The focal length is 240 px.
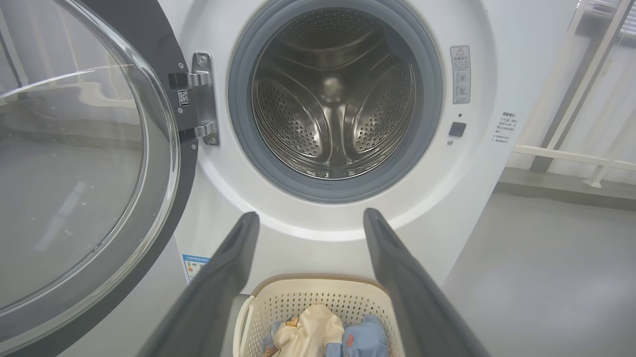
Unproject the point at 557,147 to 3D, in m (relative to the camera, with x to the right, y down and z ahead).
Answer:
(1.388, -0.265, 1.367)

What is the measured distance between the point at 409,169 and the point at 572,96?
1.413 m

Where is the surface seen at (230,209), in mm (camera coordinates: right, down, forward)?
(-165, 33, 462)

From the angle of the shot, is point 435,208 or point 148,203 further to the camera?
point 435,208

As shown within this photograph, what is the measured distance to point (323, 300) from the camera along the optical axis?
538mm

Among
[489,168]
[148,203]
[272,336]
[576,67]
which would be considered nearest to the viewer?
[148,203]

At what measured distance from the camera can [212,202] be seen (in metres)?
0.456

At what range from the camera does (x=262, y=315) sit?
0.493 m

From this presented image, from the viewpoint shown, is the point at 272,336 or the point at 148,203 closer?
the point at 148,203

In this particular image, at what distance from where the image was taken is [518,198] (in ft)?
4.102

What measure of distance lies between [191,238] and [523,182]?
5.178 feet

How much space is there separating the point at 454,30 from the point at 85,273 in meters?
0.528

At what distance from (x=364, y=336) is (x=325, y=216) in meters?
0.225

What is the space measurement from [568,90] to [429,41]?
1456mm

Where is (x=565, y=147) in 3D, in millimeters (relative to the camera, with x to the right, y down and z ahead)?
(1452, -268, 1376)

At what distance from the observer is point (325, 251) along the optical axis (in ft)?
1.656

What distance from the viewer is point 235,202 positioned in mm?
459

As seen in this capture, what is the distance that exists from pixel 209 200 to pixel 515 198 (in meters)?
1.462

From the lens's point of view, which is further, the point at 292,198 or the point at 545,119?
the point at 545,119

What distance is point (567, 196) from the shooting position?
4.156 ft

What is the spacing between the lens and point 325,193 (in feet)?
1.524

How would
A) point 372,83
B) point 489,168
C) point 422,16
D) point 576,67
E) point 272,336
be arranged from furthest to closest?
point 576,67 → point 372,83 → point 272,336 → point 489,168 → point 422,16

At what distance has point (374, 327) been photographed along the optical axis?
440 mm
